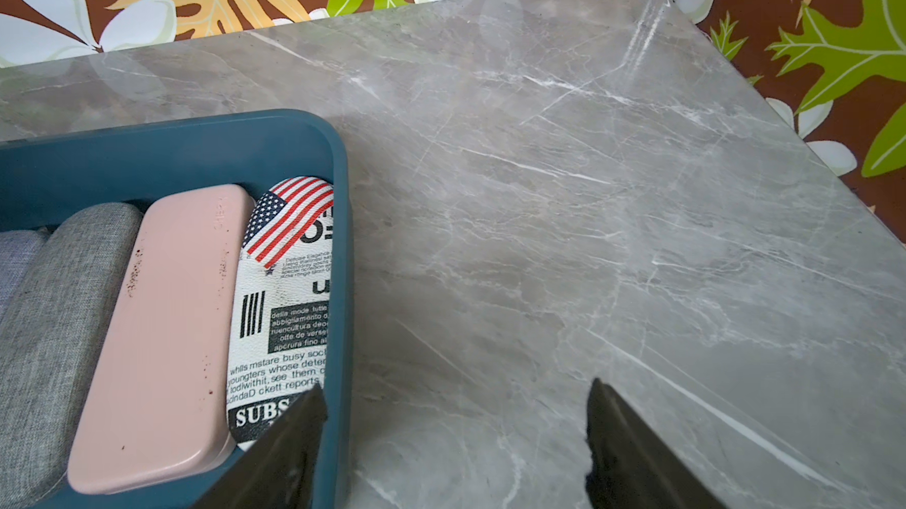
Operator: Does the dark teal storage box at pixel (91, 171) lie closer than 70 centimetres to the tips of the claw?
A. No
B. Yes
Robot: B. Yes
